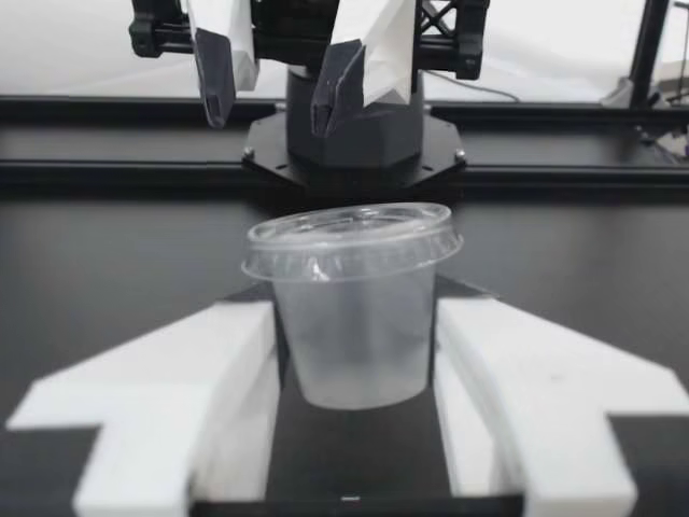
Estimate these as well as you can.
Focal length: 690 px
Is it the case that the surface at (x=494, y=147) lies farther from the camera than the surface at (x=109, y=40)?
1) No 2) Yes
1
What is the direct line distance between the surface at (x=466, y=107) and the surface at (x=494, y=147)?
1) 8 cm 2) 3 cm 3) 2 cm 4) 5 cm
1
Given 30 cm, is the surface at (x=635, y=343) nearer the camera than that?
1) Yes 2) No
2
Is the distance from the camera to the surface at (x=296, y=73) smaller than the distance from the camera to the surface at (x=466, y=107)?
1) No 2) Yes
2
